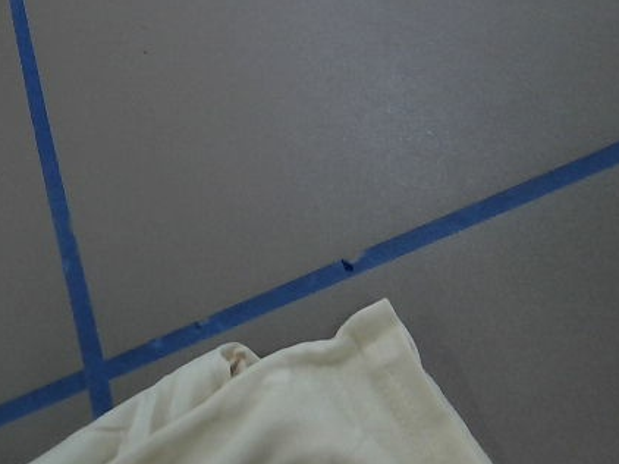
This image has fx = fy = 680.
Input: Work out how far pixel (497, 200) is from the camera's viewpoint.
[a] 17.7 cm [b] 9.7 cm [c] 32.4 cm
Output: c
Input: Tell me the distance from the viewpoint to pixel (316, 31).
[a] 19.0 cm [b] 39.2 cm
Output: b
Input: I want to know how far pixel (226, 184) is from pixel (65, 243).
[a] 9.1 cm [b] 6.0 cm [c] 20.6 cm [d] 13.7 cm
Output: a
